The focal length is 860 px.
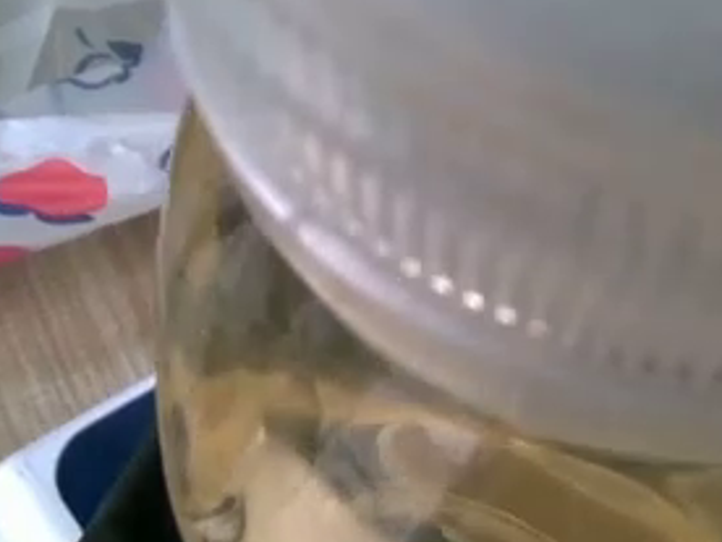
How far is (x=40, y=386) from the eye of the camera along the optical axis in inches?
9.80

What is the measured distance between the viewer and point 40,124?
0.22 metres

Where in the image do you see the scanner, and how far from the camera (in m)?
(51,527), 0.179 m

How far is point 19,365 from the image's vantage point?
0.820 feet

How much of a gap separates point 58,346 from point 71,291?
0.02 m

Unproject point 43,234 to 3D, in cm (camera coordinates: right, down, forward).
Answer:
(-8.0, -0.9, 22.7)

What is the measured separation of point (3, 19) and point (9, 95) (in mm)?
29

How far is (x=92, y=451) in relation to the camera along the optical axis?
0.616ft

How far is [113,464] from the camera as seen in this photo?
0.619 ft

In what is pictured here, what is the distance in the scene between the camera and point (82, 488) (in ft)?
0.61

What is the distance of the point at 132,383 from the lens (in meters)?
0.26

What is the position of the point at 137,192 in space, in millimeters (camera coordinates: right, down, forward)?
(-57, -20, 227)

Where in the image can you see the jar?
[597,488]

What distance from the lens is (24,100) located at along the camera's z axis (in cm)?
28.1

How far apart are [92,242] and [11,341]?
41 mm

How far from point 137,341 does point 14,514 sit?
0.09 metres
